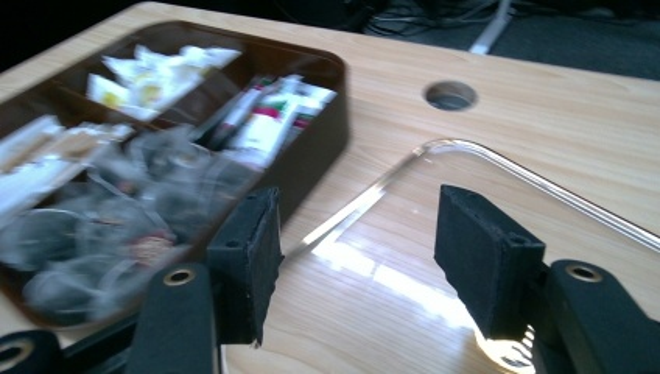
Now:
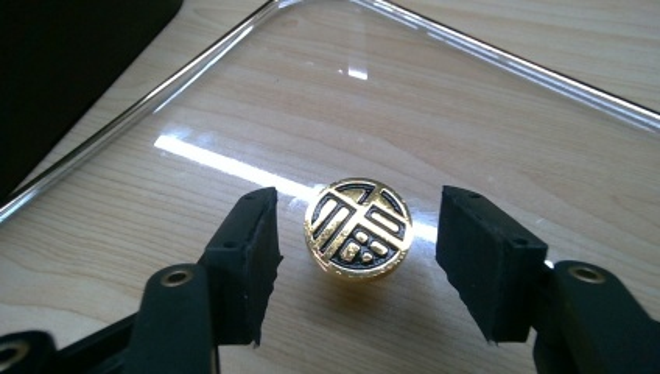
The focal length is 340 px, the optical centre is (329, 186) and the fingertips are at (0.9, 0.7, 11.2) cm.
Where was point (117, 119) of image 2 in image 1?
[317, 226]
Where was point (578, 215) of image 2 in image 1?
out of view
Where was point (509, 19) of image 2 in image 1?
[603, 179]
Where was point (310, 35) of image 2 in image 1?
[446, 176]
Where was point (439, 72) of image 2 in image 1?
[550, 219]
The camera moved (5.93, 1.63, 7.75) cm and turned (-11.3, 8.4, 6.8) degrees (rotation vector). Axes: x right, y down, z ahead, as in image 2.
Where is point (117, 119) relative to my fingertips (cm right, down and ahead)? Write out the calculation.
In image 1: (317, 226)
Lens distortion: small
Corrected for the turn = (317, 226) rotated by (11.3, -8.4, -6.8) degrees = (267, 163)
Shift in x = 267 − 117 = 150 px
Pixels from centre = 267 − 329 = -62 px
Depth = (focal length × move right − pixels from centre × move ahead) ÷ shift = (340 × 5.93 − (-62) × 7.75) ÷ 150 = (2016.2 − (-480.5)) ÷ 150 = 2496.7 ÷ 150 = 16.6 cm
Right of the camera = (x − centre x) × depth ÷ focal length = (117 − 329) × 16.6 ÷ 340 = -10.4 cm
Down from the camera = (y − centre y) × depth ÷ focal length = (119 − 186) × 16.6 ÷ 340 = -3.3 cm
From the fingertips = (right, down, depth) − fingertips = (-10.4, -3.3, 16.6) − (0.9, 0.7, 11.2) = (-11.3, -4.0, 5.4) cm
Between the fingers? no
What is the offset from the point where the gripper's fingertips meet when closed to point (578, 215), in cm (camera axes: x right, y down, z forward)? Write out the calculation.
In image 1: out of view, so can't triangulate
Estimated depth ≈ 13.1 cm
Right of the camera = (x − centre x) × depth ÷ focal length = (578 − 329) × 13.1 ÷ 340 = 9.6 cm
Down from the camera = (y − centre y) × depth ÷ focal length = (215 − 186) × 13.1 ÷ 340 = 1.1 cm
From the fingertips = (right, down, depth) − fingertips = (9.6, 1.1, 13.1) − (0.9, 0.7, 11.2) = (8.7, 0.4, 1.9) cm
Between the fingers? no
